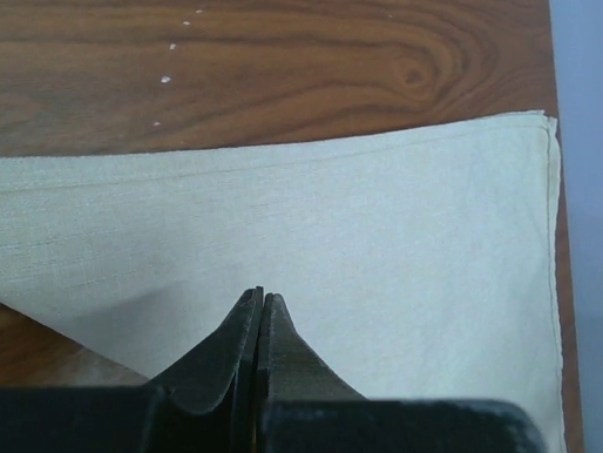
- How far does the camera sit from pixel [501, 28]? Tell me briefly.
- About 37.9 cm from the camera.
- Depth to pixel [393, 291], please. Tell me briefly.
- Looks like 28.2 cm.
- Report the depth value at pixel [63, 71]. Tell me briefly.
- Maybe 15.5 cm.
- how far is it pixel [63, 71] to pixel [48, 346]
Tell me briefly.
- I get 9.5 cm.
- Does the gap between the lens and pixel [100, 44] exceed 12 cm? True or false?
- True
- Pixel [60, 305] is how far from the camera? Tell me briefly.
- I'd say 15.4 cm.
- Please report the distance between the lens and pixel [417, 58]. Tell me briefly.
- Around 29.6 cm.
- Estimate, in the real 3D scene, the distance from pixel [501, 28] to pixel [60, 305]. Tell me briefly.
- I get 38.5 cm.
